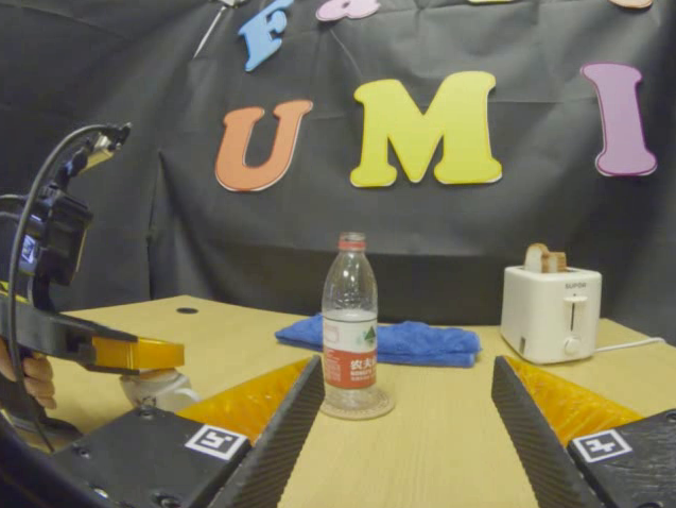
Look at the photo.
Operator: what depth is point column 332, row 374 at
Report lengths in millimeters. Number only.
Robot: 379
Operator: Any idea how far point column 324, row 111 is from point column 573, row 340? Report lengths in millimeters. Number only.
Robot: 853
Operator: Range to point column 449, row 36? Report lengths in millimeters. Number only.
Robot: 689
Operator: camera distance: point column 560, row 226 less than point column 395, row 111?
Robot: yes
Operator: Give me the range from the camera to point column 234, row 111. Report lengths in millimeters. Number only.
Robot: 1057
